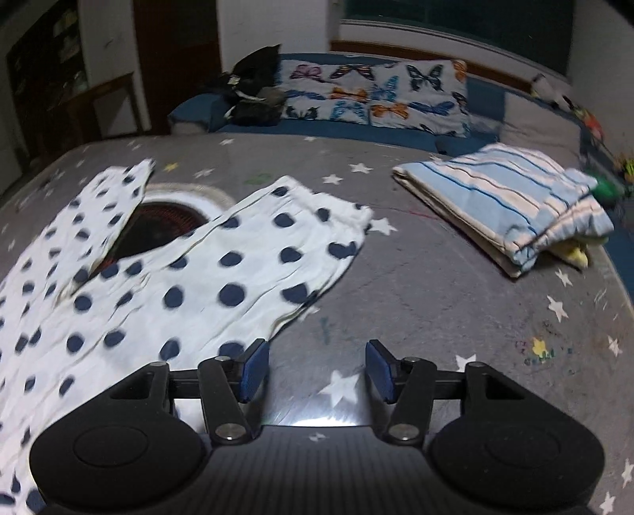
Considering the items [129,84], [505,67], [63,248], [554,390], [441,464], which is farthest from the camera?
[129,84]

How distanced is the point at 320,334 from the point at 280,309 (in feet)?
0.11

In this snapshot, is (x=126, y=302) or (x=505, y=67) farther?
(x=505, y=67)

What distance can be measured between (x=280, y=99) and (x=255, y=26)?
0.80 meters

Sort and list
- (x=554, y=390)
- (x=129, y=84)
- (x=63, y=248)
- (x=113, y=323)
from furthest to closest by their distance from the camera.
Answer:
(x=129, y=84), (x=63, y=248), (x=113, y=323), (x=554, y=390)

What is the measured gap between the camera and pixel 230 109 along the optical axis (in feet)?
4.28

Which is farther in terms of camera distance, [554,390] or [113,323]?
[113,323]

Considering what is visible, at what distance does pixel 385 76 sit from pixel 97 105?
282.2cm

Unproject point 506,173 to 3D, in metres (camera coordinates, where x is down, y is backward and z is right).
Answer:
(-0.119, -0.272, 0.218)

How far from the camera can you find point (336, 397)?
16.4cm

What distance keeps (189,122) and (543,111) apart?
6.513 feet

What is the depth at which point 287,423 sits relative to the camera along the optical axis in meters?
0.15

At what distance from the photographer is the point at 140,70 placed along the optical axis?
5.867 ft

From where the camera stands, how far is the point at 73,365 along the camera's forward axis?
0.546 ft

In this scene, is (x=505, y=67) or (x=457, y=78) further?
(x=505, y=67)

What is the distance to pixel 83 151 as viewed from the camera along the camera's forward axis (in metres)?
0.51

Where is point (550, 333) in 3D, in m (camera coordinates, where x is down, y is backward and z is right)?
(0.048, -0.186, 0.195)

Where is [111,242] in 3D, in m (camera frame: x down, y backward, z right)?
(-0.037, -0.264, -0.223)

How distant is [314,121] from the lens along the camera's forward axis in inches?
55.01

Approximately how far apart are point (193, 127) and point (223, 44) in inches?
40.46

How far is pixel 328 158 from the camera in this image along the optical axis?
0.38m

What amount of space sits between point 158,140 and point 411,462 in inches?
24.05

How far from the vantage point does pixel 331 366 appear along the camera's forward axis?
17.9cm
